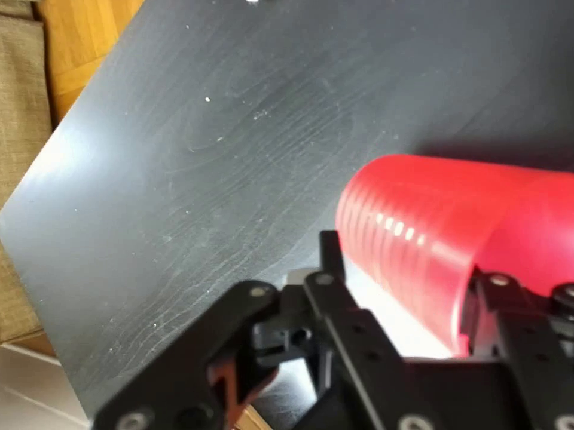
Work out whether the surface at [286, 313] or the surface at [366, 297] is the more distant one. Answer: The surface at [366, 297] is the more distant one.
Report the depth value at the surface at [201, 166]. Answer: About 12.6 inches from the camera.
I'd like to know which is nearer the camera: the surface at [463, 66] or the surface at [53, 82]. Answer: The surface at [463, 66].
